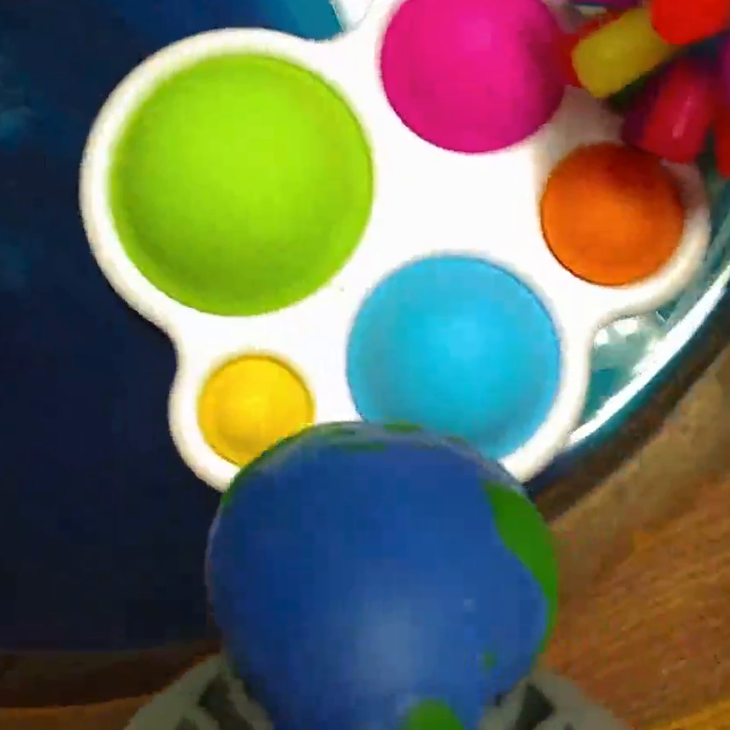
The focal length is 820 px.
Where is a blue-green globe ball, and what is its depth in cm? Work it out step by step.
Location: (376, 614)
Endpoints: (271, 721), (547, 634)
Size in pixels = √((547 - 271)² + (721 - 634)²) = 289 px
Physical size ≈ 3.7 cm
Depth = focal length × physical size / size in pixels = 820 × 3.7 / 289 = 10.5 cm
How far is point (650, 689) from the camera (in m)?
0.206
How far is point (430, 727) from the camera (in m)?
0.095
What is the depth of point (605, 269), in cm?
18.4
